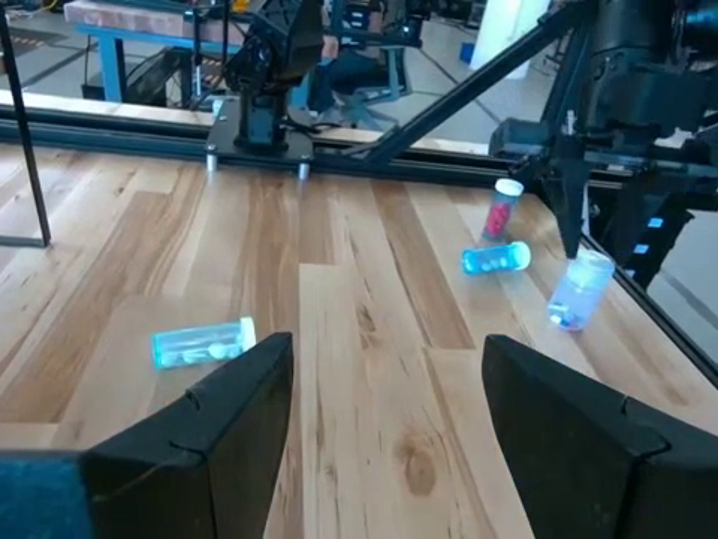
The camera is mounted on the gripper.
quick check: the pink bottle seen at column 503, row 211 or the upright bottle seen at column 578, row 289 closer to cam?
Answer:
That's the upright bottle.
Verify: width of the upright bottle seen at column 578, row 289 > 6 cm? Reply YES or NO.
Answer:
NO
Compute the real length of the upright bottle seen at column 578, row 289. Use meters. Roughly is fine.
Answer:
Roughly 0.07 m.
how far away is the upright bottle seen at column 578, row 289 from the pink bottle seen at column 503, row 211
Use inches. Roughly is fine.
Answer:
Roughly 5 in.
